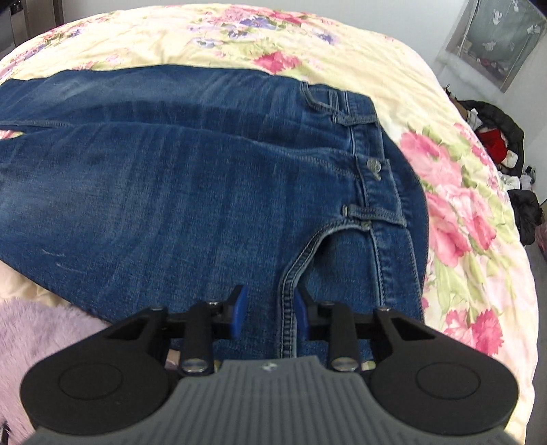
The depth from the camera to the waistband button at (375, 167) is 24.3cm.
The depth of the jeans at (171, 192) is 20.8cm.
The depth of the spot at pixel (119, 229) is 19.2cm.
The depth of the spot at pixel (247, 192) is 21.4cm.
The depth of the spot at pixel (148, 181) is 20.8cm.
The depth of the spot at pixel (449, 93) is 147.3cm.
